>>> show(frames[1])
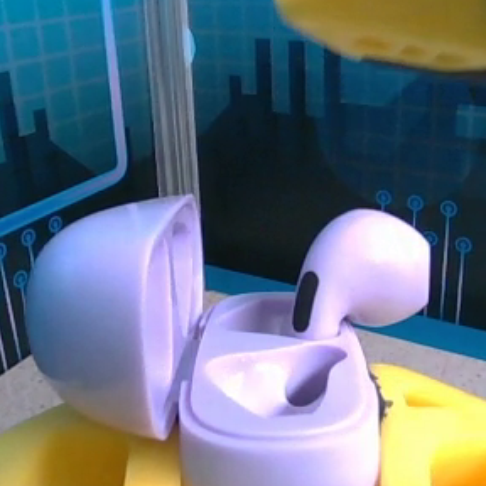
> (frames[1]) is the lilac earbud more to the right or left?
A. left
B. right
B
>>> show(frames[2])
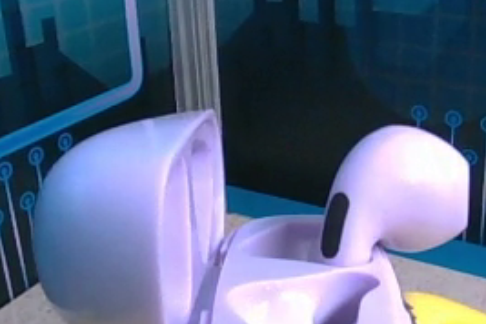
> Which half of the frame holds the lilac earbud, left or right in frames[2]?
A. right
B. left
A
